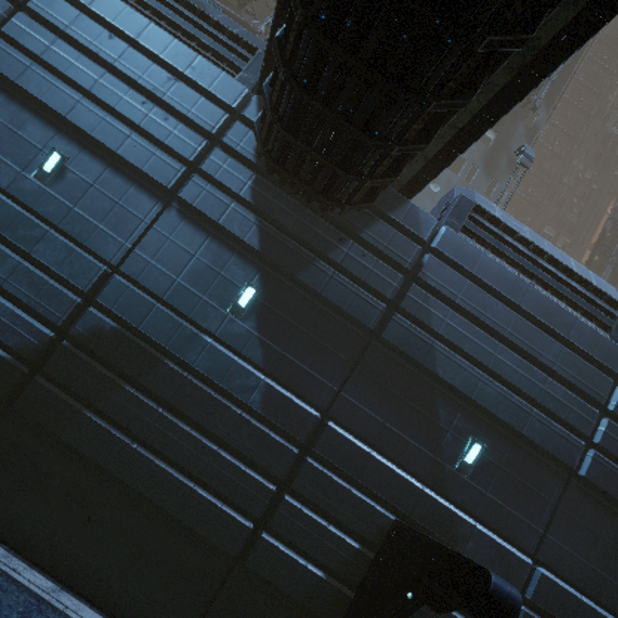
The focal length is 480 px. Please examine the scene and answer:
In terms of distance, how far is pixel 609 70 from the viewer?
6878cm

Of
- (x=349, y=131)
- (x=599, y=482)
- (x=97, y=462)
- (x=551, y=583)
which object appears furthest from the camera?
(x=599, y=482)

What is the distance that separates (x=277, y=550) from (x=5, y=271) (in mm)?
8601

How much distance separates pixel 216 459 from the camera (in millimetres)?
10310

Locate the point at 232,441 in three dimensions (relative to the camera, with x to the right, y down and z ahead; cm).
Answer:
(-175, 297, 1047)

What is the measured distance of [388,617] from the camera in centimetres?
947

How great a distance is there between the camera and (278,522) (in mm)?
10405

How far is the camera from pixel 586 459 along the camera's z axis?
12700mm

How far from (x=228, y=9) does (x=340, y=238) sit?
21.0m

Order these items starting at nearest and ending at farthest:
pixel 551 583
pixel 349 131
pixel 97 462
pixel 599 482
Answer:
pixel 349 131 < pixel 97 462 < pixel 551 583 < pixel 599 482

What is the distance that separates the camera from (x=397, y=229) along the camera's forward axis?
12.8 meters

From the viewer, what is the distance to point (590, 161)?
66.5m

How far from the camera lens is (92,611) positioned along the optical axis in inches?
360

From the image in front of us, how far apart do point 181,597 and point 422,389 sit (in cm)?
720

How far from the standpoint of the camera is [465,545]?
11.4 m

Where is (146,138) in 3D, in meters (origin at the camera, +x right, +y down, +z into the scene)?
(-4.12, -4.28, 11.53)

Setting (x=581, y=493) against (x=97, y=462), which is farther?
(x=581, y=493)

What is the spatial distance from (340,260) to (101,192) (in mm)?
6084

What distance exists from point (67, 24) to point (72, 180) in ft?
13.6

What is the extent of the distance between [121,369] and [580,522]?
11.6 m

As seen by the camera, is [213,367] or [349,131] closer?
[349,131]

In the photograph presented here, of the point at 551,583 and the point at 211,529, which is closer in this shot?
the point at 211,529

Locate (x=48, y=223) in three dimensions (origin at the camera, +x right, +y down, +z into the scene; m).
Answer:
(-6.27, -2.05, 10.72)
